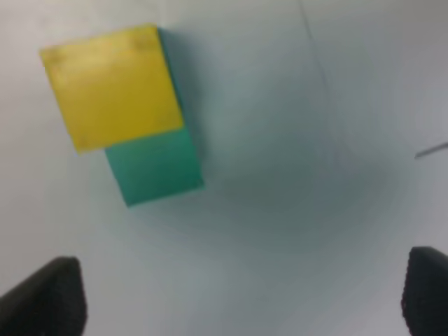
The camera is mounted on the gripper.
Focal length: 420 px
Input: Check whether the yellow cube measures more than 100 mm from side to side.
Output: no
